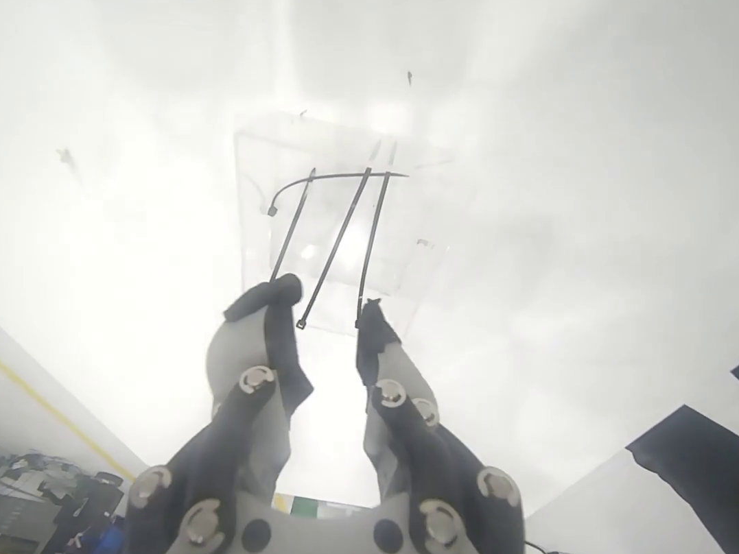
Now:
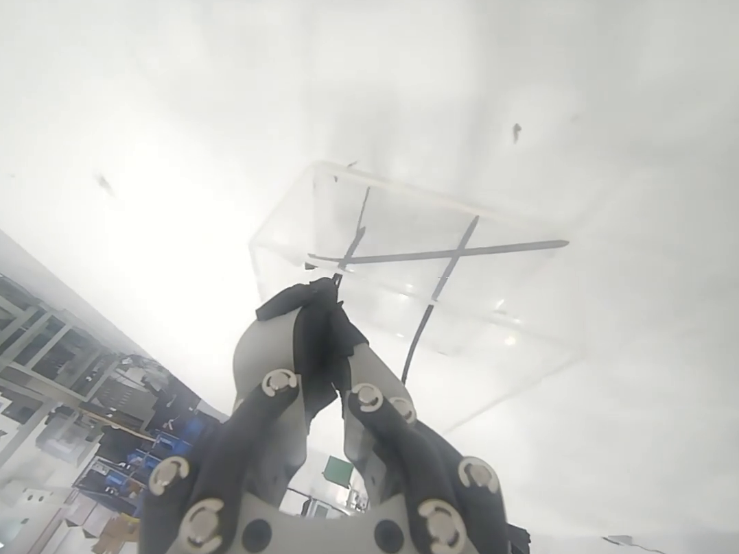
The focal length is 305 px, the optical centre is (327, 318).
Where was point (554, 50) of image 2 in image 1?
[421, 21]
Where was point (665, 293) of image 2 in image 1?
[520, 194]
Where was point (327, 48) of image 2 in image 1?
[283, 22]
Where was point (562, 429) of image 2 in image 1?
[490, 360]
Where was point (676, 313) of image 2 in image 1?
[530, 210]
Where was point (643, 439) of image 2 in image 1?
[545, 349]
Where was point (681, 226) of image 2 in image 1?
[514, 137]
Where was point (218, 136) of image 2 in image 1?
[193, 99]
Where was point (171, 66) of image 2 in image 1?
[159, 38]
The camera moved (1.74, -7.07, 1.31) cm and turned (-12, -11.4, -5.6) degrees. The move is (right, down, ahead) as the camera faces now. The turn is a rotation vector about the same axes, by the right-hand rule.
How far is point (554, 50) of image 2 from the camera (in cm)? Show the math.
Match in image 1: (421, 21)
Lens distortion: small
Corrected for the turn = (421, 21) rotated by (12, 11.4, 5.6) degrees = (583, -171)
Parallax in y = -171 − 50 = -221 px
Pixels from centre = -171 − 318 = -489 px
Depth = (focal length × move down − pixels from centre × move ahead) ÷ parallax = (305 × (-7.07) − (-489) × 1.31) ÷ (-221) = (-2156.35 − (-640.59)) ÷ (-221) = -1515.76 ÷ (-221) = 6.9 cm
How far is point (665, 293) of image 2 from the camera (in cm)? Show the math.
Match in image 1: (520, 194)
Lens distortion: small
Corrected for the turn = (520, 194) rotated by (12, 11.4, 5.6) degrees = (673, 108)
Parallax in y = 108 − 293 = -185 px
Pixels from centre = 108 − 318 = -210 px
Depth = (focal length × move down − pixels from centre × move ahead) ÷ parallax = (305 × (-7.07) − (-210) × 1.31) ÷ (-185) = (-2156.35 − (-275.1)) ÷ (-185) = -1881.25 ÷ (-185) = 10.2 cm
